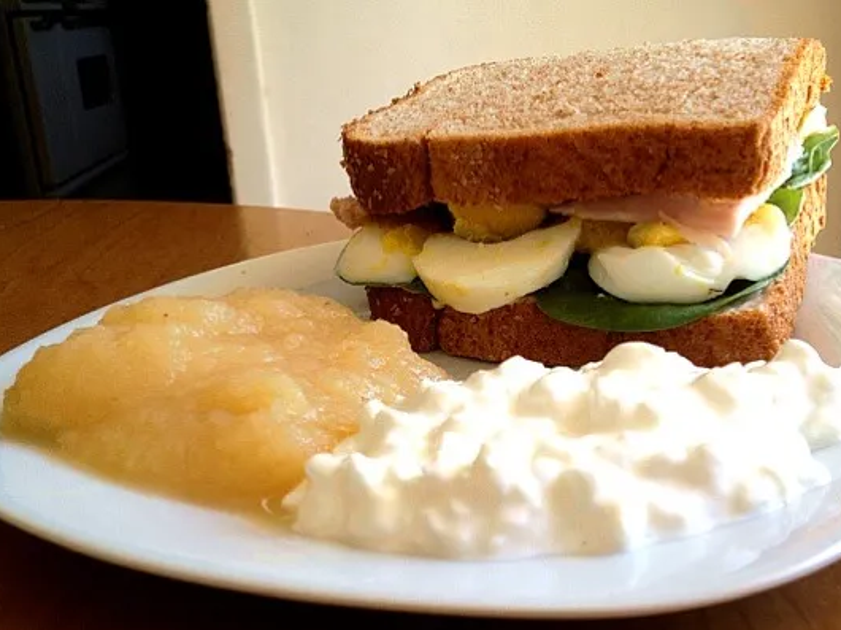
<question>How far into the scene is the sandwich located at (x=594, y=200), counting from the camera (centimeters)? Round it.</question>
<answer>around 39 cm</answer>
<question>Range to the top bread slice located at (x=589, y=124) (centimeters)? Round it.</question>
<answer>around 39 cm</answer>
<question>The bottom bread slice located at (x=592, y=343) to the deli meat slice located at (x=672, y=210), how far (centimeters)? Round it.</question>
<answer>around 4 cm</answer>
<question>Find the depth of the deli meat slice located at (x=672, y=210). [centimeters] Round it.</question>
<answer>around 38 cm</answer>
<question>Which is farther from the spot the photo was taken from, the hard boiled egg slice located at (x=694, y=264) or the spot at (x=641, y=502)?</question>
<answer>the hard boiled egg slice located at (x=694, y=264)</answer>
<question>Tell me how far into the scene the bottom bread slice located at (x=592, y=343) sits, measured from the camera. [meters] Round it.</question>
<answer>around 0.40 m</answer>
